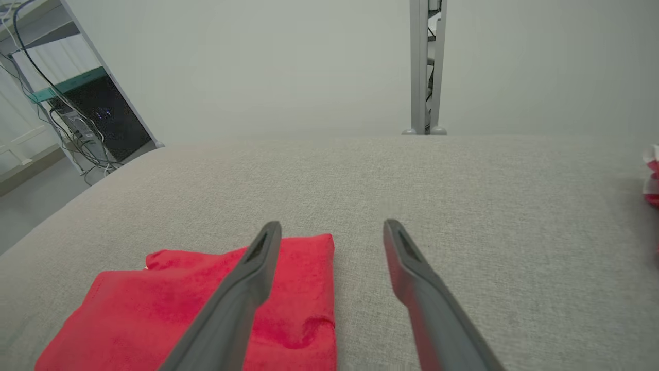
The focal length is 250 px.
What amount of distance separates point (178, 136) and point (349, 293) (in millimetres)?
976

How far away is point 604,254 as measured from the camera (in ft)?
0.579

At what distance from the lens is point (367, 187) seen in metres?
0.293

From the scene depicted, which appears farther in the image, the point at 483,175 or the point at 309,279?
the point at 483,175

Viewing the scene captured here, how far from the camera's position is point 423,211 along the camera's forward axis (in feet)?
0.802

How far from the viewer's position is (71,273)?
290 millimetres

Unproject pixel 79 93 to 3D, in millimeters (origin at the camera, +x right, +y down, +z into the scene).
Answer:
(-1162, -429, 1141)

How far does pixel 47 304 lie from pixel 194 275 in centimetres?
21.8

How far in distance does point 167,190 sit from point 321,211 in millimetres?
275

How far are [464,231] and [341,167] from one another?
0.567ft

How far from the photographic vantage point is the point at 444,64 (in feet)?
1.800

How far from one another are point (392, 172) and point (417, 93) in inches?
14.97

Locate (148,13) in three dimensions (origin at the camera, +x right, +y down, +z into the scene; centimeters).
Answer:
(-48.6, -46.7, 66.7)

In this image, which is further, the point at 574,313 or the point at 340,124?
the point at 340,124

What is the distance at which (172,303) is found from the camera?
18.6 centimetres

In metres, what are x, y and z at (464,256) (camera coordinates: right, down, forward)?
(0.107, 0.056, 0.198)

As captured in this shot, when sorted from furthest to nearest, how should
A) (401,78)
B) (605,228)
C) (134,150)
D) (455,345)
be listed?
(134,150)
(401,78)
(605,228)
(455,345)

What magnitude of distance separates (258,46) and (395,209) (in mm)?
594

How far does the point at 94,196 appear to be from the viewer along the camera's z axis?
469 millimetres

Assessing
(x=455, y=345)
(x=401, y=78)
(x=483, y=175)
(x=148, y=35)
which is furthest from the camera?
(x=148, y=35)

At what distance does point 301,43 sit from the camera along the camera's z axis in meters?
0.607

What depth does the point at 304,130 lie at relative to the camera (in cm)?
75.8

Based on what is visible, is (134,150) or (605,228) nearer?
(605,228)
